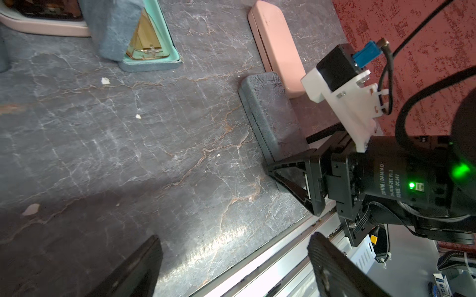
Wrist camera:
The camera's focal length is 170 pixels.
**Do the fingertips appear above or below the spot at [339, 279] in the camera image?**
above

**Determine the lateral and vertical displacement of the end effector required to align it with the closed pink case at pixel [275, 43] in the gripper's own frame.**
right by 6.6 cm; up by 10.7 cm

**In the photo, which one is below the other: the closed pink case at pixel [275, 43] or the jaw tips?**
the jaw tips

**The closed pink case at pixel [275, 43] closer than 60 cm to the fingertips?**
yep

